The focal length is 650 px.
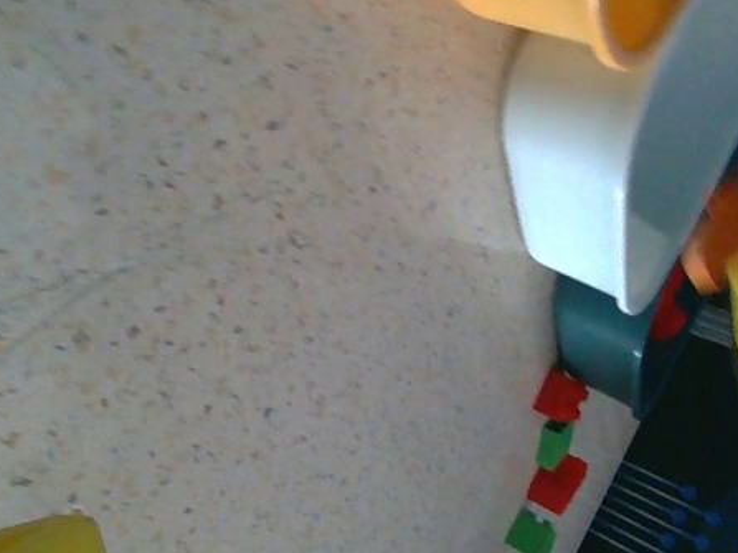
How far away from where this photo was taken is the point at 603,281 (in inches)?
11.81

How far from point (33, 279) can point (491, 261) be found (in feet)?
0.73

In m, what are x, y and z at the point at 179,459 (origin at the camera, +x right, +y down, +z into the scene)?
(-0.057, 0.056, 0.195)

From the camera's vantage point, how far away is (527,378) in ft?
1.39

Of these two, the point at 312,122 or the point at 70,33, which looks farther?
the point at 312,122

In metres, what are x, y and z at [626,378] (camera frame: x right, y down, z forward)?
(0.164, 0.065, 0.395)

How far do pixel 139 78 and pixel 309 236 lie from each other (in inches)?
2.98

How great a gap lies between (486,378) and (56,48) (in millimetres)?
286

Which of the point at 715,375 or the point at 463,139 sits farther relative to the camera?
the point at 715,375

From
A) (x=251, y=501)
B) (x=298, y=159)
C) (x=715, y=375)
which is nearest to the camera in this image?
(x=298, y=159)

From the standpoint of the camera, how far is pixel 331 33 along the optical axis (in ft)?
0.62

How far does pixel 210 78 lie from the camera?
16.4 centimetres

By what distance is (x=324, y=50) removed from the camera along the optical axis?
19.1 cm

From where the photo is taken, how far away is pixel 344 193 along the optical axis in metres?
0.22

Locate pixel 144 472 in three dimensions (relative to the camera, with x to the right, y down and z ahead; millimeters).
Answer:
(-65, 57, 186)

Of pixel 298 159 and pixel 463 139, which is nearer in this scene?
pixel 298 159

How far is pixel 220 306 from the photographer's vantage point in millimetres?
190

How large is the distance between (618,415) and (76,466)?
660 mm

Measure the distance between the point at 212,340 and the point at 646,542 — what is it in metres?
0.84

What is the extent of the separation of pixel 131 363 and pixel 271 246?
2.09 inches

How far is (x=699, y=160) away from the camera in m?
0.38

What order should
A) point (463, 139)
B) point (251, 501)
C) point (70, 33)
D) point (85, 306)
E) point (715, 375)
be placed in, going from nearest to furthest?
point (70, 33) → point (85, 306) → point (251, 501) → point (463, 139) → point (715, 375)

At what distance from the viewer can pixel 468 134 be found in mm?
266
